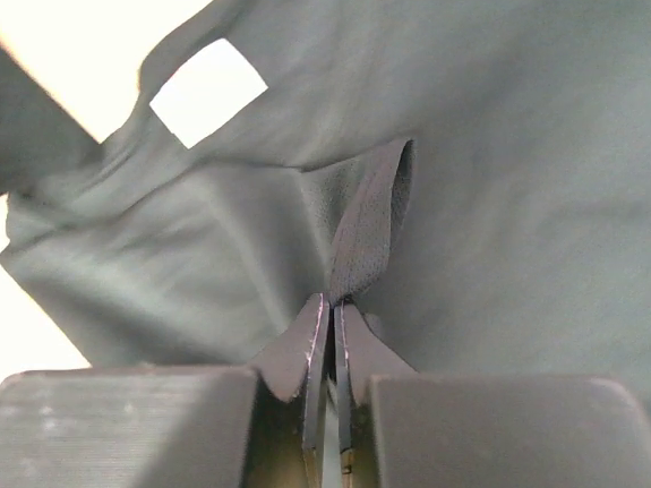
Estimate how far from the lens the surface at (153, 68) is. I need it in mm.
About 189 millimetres

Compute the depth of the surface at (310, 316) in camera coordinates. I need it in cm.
About 12 centimetres

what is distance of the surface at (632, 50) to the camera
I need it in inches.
About 6 inches

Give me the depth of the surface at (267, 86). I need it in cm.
About 18 centimetres

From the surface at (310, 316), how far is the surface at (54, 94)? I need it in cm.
About 16 centimetres

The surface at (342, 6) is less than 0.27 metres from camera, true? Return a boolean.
True

